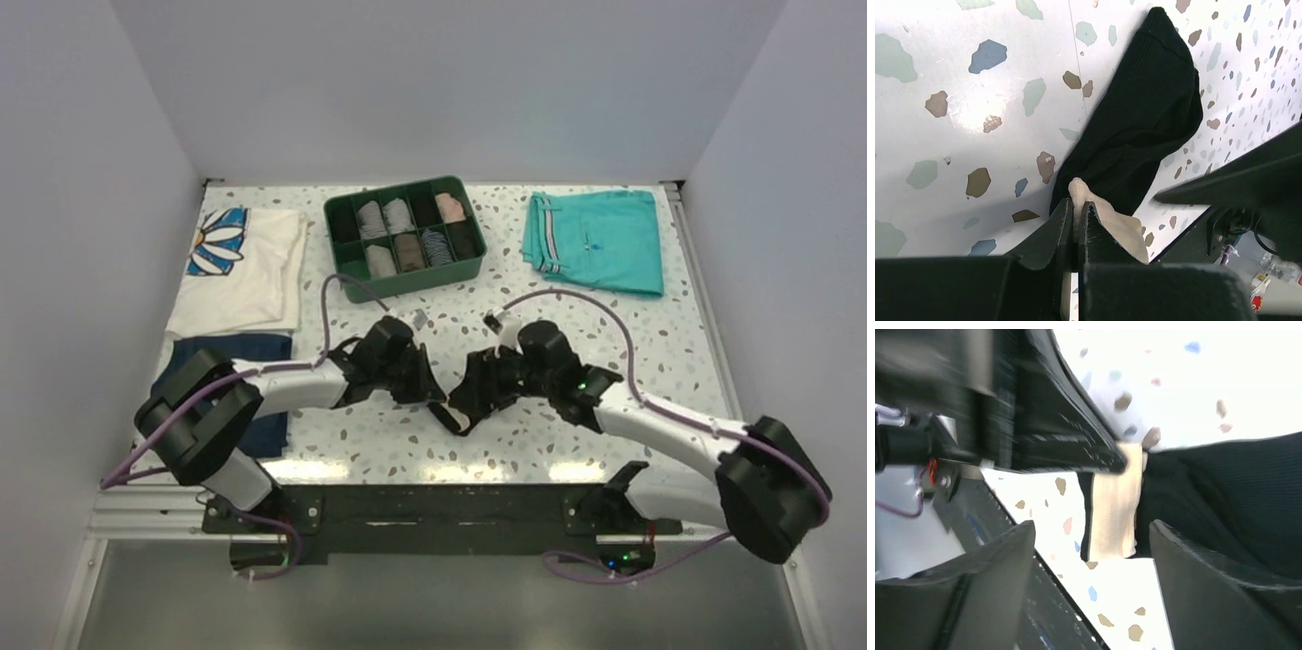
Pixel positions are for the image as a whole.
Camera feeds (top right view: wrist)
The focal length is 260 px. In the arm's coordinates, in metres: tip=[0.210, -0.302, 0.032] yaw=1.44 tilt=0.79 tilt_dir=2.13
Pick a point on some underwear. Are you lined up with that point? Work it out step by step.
Underwear: pixel (1142, 128)
Going straight down, the gripper lands at: (1059, 192)
Offset right in the picture: about 0.066 m
Offset up in the picture: about 0.033 m
Picture right, in the arm's axes = (cos(yaw), sin(yaw)) = (cos(1.44), sin(1.44)) = (0.130, 0.991)
Picture up, in the arm's axes = (-sin(yaw), cos(yaw)) = (-0.991, 0.130)
Move = offset right * picture right + offset up * picture up = 0.066 * (0.130, 0.991) + 0.033 * (-0.991, 0.130) = (-0.024, 0.070) m
Target = tip + move = (0.210, -0.302) + (-0.024, 0.070) = (0.186, -0.232) m
Length of the move = sqrt((-0.024)^2 + 0.070^2) = 0.074 m
Lined up (within 0.02 m)? 0.074 >= 0.02, so no
